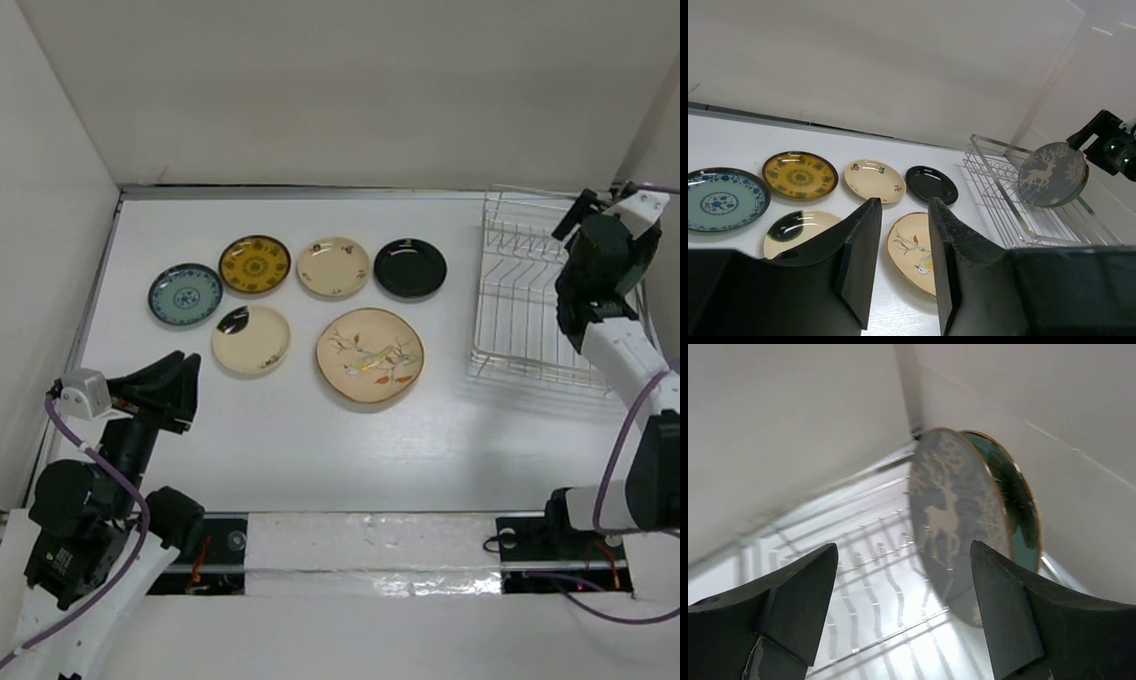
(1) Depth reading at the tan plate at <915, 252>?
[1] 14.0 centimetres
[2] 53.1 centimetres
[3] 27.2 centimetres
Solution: 2
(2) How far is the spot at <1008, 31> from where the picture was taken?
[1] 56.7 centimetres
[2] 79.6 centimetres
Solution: 2
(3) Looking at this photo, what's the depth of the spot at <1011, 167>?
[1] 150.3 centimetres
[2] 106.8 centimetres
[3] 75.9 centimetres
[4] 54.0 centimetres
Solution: 2
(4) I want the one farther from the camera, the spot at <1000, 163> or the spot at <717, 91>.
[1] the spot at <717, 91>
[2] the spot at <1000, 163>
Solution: 2
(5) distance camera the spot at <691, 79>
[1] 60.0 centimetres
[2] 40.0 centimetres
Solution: 1
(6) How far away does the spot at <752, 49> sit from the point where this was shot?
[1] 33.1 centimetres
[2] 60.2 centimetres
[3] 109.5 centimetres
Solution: 2
